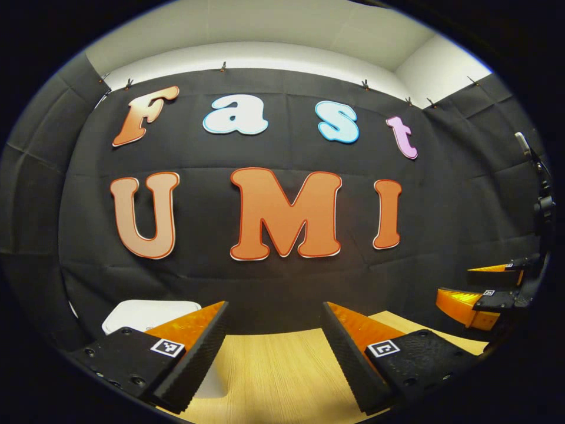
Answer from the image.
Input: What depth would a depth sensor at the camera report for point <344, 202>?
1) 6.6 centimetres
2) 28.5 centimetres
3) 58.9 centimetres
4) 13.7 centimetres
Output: 3
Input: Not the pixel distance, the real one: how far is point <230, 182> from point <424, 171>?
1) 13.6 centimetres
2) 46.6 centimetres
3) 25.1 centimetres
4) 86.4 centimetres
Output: 4
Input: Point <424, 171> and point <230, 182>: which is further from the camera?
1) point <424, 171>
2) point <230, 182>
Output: 1
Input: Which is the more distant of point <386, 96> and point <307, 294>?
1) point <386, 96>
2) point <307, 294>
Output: 1
